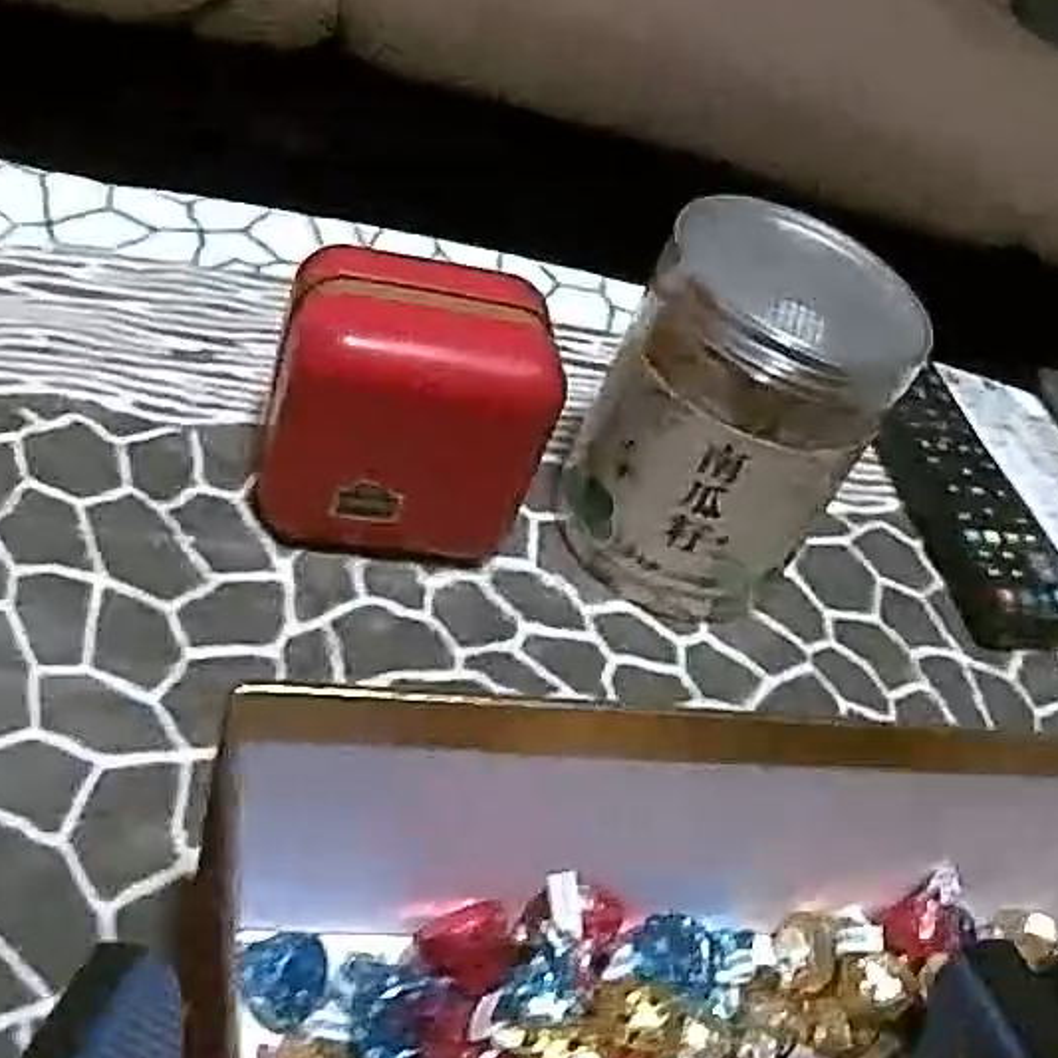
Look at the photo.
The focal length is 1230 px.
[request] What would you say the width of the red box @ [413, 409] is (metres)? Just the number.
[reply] 0.074
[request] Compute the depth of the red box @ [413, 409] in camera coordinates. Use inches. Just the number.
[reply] 12.2
